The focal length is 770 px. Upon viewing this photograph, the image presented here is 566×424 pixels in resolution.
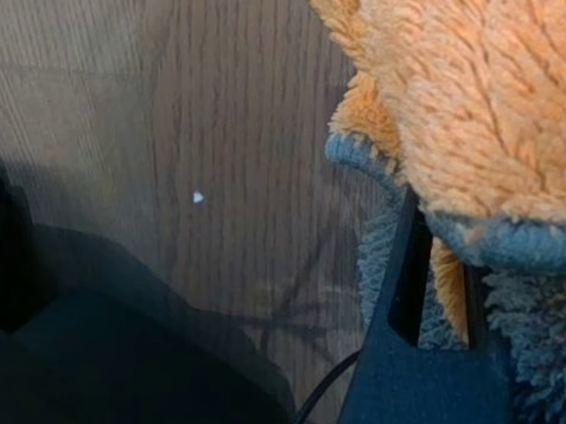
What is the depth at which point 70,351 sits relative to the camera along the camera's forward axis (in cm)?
46.4

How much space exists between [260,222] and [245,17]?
141 millimetres

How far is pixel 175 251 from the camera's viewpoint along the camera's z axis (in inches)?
21.92

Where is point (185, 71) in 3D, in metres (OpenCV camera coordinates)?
(-0.058, -0.088, 0.487)

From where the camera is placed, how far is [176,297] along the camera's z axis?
57.7 cm

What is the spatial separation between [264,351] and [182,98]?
0.200m

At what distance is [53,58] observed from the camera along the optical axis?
0.505m

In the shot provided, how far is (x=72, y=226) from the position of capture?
1.859 ft

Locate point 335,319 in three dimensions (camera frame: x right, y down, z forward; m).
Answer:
(0.038, 0.075, 0.554)

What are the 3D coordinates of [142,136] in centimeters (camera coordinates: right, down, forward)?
(-8.7, -5.0, 51.7)

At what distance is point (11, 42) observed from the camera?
0.506 metres

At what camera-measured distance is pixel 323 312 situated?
21.78 inches

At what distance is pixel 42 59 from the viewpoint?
0.507m

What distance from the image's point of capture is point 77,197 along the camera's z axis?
1.815 ft

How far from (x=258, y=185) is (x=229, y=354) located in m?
0.146
